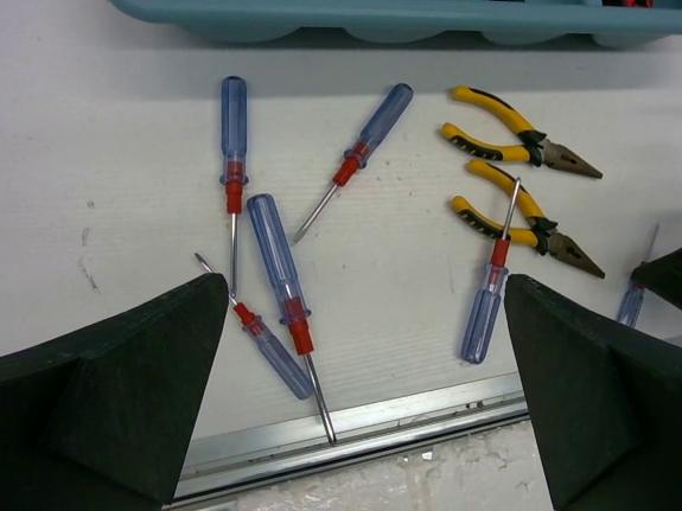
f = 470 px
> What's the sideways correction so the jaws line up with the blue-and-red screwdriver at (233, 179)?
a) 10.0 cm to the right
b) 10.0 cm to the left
b)
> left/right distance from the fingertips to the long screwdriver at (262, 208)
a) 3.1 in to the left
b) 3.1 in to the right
a)
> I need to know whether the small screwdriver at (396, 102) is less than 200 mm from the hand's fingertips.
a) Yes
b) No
b)
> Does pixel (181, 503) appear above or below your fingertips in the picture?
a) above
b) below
b)
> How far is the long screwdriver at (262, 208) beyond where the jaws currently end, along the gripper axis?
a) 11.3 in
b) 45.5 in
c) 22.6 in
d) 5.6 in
d)
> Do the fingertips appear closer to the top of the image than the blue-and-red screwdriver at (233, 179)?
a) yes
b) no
b)
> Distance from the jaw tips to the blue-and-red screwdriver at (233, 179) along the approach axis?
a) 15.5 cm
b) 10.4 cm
a)
